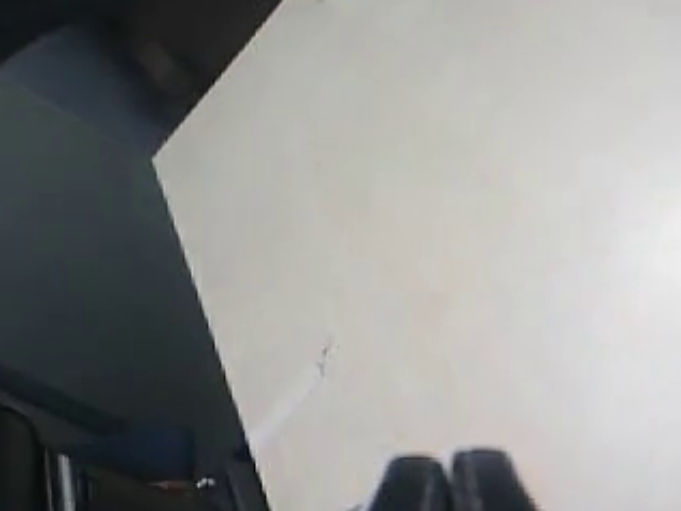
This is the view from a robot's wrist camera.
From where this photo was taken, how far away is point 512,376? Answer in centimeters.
48.7
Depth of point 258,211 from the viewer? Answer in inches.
29.6
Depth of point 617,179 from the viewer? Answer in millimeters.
495
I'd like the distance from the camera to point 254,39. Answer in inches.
35.7
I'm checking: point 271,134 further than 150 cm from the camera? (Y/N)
N
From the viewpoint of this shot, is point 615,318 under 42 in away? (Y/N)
Y
